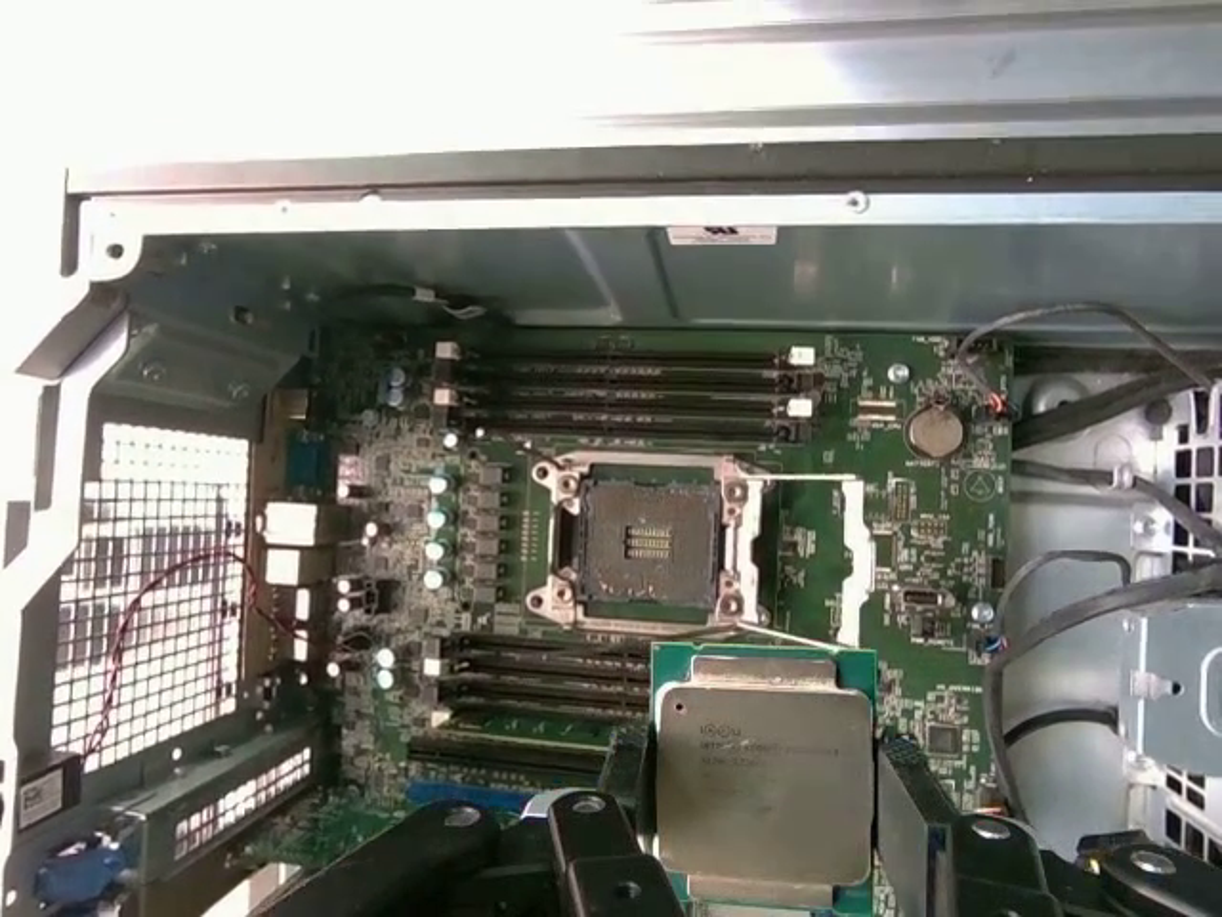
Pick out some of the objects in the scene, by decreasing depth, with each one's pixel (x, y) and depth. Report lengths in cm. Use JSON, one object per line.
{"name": "green motherboard", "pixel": [541, 509], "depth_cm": 32.6}
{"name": "black RAM slot", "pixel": [476, 705], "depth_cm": 32.5}
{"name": "black RAM slot", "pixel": [432, 746], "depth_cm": 32.4}
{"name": "black RAM slot", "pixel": [459, 640], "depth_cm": 32.4}
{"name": "black RAM slot", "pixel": [569, 404], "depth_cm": 32.3}
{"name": "black RAM slot", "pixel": [529, 665], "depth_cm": 32.1}
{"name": "black RAM slot", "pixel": [636, 411], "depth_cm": 31.9}
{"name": "metal CPU socket", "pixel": [642, 543], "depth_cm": 31.7}
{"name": "black RAM slot", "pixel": [705, 362], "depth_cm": 31.5}
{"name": "black RAM slot", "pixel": [632, 696], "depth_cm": 31.3}
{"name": "black RAM slot", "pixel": [762, 432], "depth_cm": 30.9}
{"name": "black cable", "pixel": [1075, 417], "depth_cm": 30.3}
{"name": "black cable", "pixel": [1108, 717], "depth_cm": 29.0}
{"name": "black cable", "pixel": [1043, 560], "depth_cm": 28.0}
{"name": "black cable", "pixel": [1200, 379], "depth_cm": 27.4}
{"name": "black cable", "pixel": [1200, 528], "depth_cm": 26.7}
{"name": "red black wire", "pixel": [94, 742], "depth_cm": 23.1}
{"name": "black cable", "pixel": [1207, 577], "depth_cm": 22.0}
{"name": "metal CPU socket", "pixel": [764, 776], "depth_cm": 15.0}

